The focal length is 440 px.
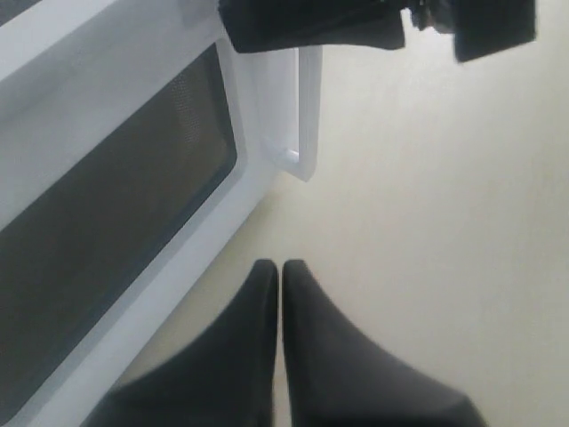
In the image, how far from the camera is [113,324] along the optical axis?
0.891ft

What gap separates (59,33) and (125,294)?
0.554ft

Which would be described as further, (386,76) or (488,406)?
(386,76)

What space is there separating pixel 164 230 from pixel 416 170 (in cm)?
26.2

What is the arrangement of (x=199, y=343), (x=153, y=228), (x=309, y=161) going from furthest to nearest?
1. (x=309, y=161)
2. (x=153, y=228)
3. (x=199, y=343)

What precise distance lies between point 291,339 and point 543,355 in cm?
32.4

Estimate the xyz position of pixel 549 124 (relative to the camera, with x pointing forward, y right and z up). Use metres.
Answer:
(0.449, 0.271, 0.070)

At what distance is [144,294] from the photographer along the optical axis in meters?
0.278

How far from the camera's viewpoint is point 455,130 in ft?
1.487

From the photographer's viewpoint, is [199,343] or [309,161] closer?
[199,343]

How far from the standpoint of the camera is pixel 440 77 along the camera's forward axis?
0.498 metres

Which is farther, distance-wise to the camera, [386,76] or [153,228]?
[386,76]

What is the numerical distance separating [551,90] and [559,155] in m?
0.092

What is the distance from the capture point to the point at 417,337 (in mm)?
338

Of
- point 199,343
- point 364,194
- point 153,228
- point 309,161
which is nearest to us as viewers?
point 199,343

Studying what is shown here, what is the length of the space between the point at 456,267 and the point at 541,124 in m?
0.196

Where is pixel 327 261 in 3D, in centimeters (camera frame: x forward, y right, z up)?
(37.9, 3.9, -5.8)

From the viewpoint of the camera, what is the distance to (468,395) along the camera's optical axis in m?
0.314

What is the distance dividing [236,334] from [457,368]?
301mm

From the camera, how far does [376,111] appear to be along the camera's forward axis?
47.6 centimetres

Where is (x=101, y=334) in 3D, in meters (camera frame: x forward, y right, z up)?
(0.268, -0.110, -0.086)

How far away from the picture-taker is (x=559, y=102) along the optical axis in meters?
0.465

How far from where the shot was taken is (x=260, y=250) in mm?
389
